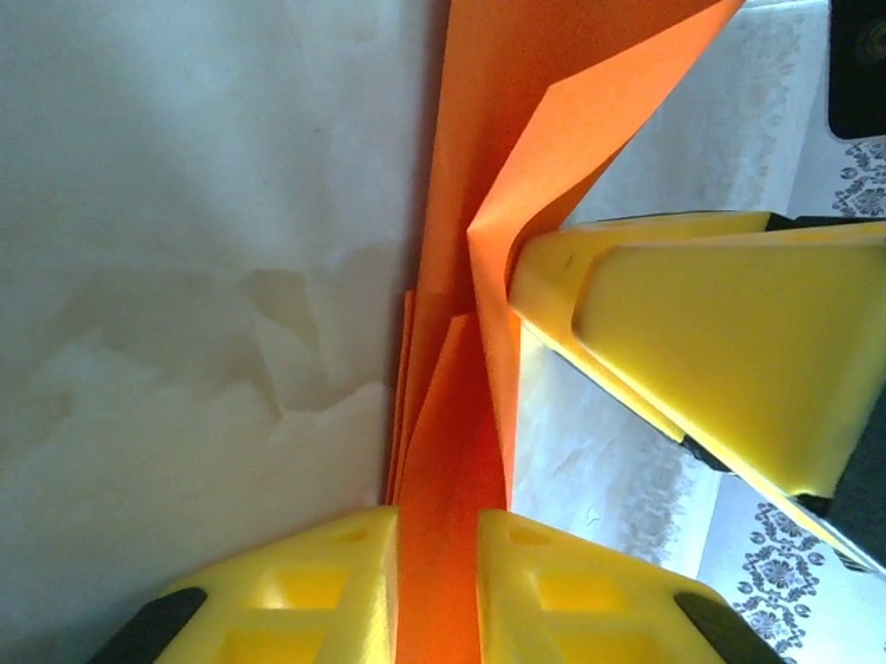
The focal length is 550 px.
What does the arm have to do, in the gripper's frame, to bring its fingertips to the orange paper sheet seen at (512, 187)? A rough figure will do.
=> Right: 13 mm, up: 53 mm, forward: 31 mm.
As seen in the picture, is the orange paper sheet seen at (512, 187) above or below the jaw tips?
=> Above.
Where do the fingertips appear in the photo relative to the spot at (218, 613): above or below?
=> Above.
